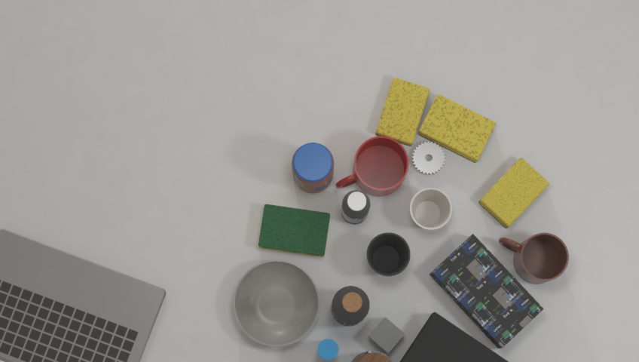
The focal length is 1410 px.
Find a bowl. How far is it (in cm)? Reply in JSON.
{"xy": [276, 302], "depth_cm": 237.2}
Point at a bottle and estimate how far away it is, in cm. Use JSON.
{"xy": [355, 207], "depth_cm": 225.1}
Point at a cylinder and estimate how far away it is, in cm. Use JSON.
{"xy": [328, 349], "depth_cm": 227.8}
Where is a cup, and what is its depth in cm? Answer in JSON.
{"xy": [431, 208], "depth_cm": 239.4}
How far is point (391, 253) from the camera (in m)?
2.384
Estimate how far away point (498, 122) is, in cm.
241.7
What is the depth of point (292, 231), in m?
2.360
